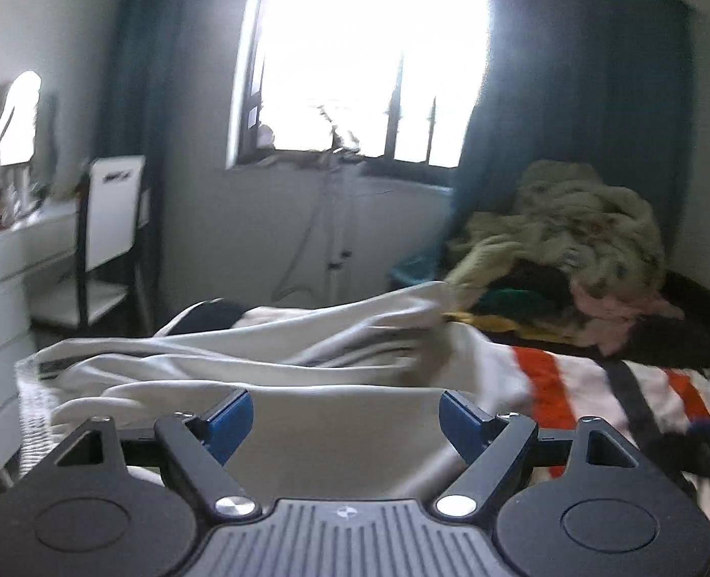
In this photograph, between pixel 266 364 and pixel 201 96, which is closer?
pixel 266 364

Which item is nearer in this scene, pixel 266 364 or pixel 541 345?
pixel 266 364

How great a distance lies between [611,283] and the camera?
122.6cm

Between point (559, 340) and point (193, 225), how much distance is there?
1.780 m

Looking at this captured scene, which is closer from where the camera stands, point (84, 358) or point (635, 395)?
point (84, 358)

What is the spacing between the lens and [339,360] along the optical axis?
500mm

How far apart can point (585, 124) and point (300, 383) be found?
184.5 cm

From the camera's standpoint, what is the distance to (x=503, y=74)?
1417 mm

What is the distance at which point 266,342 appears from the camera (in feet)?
1.913

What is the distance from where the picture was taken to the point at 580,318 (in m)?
1.256

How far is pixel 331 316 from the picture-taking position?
0.591 metres

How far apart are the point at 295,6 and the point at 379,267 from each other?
4.904 ft

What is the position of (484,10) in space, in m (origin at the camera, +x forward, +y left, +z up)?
(1.346, -0.631, 1.341)

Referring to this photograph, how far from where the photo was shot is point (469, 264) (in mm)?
1390

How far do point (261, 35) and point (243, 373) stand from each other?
1880 mm

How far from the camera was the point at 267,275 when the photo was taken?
5.990ft

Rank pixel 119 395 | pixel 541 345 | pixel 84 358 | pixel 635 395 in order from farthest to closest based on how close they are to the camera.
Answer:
pixel 541 345, pixel 635 395, pixel 84 358, pixel 119 395

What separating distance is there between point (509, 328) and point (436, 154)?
3.216ft

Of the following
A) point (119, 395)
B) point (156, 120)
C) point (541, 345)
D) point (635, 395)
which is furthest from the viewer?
point (156, 120)

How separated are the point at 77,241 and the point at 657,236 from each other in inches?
84.80

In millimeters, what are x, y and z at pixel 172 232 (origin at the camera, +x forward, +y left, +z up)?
(1803, 971, 303)

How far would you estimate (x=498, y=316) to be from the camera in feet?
4.270

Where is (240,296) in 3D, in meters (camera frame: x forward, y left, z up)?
(1.870, 0.590, -0.039)
